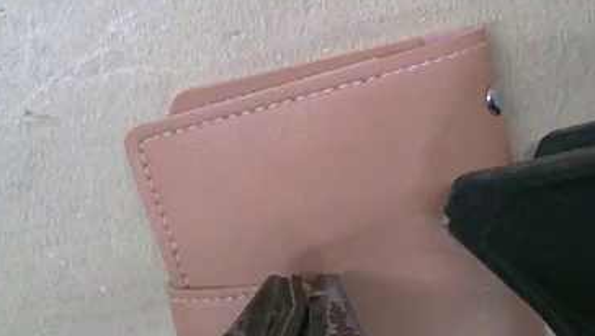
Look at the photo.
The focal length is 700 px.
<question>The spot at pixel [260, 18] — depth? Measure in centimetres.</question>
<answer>About 15.8 cm</answer>
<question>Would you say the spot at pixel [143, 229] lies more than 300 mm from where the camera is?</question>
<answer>No</answer>
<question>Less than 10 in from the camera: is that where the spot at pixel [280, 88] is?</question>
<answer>Yes</answer>
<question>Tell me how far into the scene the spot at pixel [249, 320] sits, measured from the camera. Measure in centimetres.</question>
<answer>About 11.1 cm</answer>
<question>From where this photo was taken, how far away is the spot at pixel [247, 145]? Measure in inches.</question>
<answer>About 6.4 in</answer>
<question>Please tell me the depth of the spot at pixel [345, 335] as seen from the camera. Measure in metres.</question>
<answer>About 0.104 m</answer>
